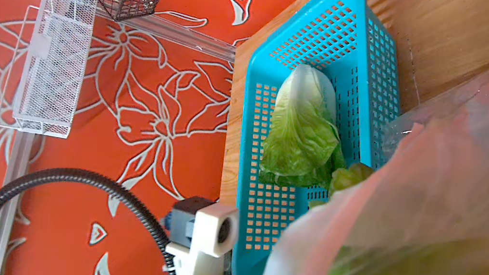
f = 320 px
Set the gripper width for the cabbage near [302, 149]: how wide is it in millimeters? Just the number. 103
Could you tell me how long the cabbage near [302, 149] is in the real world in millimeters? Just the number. 165
